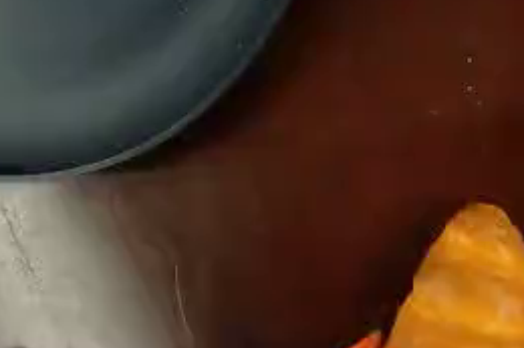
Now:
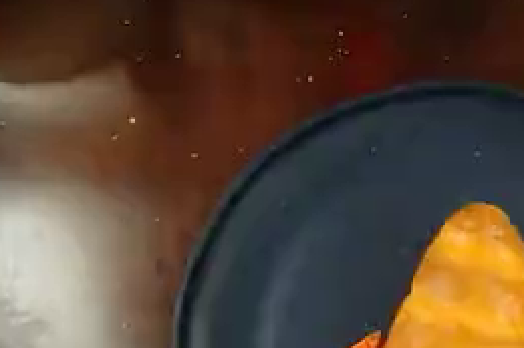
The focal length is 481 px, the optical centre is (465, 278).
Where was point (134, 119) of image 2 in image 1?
out of view
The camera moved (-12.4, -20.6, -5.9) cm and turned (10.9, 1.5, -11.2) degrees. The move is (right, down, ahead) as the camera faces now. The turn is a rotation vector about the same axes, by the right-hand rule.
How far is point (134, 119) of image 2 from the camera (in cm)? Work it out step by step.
Match in image 1: out of view, so can't triangulate
Depth ~ 23.1 cm
